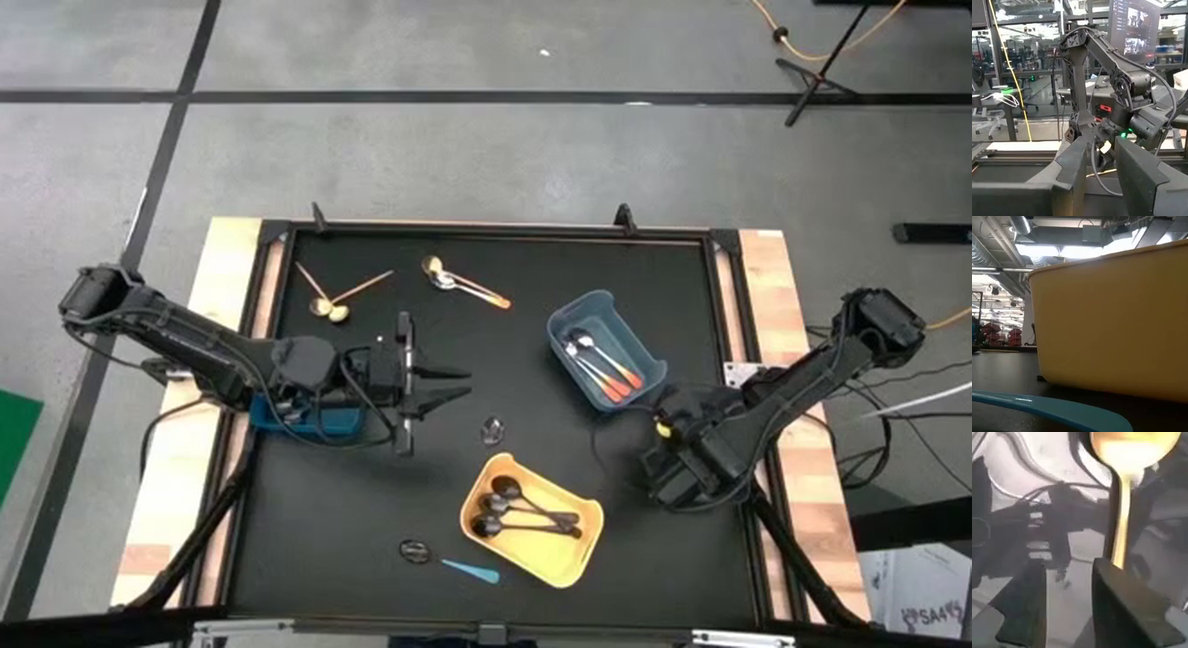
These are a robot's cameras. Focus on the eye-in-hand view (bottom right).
Camera distance of the spot at pixel [1187, 443]?
a) 48.6 centimeters
b) 29.7 centimeters
c) 18.1 centimeters
d) 11.0 centimeters
c

Camera distance of the spot at pixel [1057, 606]?
a) 17.6 centimeters
b) 8.5 centimeters
a

Camera distance of the spot at pixel [1059, 457]?
a) 7.3 centimeters
b) 15.9 centimeters
c) 10.8 centimeters
d) 23.5 centimeters
b

Camera distance of the spot at pixel [1056, 476]?
a) 16.0 centimeters
b) 31.3 centimeters
a

Camera distance of the spot at pixel [1012, 554]?
a) 16.1 centimeters
b) 7.6 centimeters
c) 11.1 centimeters
a

